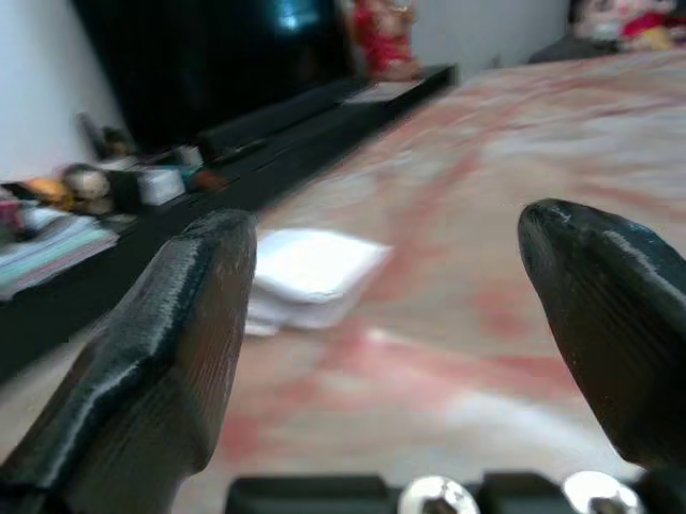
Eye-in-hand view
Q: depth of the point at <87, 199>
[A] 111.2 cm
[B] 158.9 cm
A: A
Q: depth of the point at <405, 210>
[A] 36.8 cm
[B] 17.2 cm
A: A
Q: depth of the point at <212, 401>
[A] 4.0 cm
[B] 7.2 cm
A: B
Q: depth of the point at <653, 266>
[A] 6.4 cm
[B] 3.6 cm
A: A
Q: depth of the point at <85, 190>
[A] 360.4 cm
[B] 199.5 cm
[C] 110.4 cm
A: C
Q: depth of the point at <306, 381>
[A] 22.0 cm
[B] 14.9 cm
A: A
